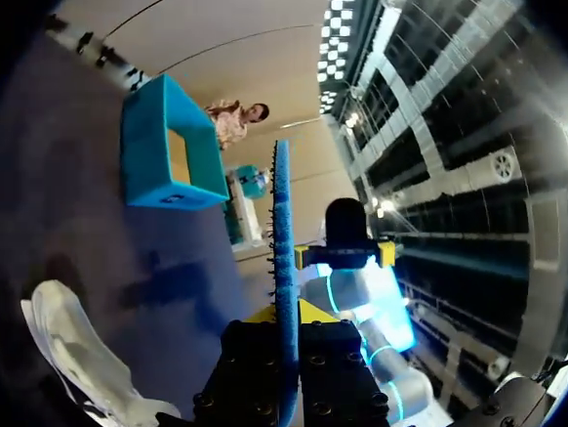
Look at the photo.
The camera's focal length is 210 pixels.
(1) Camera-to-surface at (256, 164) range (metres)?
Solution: 2.58
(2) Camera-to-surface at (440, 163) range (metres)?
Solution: 3.23
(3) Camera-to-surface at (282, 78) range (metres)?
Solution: 2.02
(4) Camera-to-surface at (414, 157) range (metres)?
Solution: 4.03
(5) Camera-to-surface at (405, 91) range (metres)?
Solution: 3.35
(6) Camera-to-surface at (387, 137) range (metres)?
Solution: 4.56
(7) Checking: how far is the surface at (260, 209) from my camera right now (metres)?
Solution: 2.40
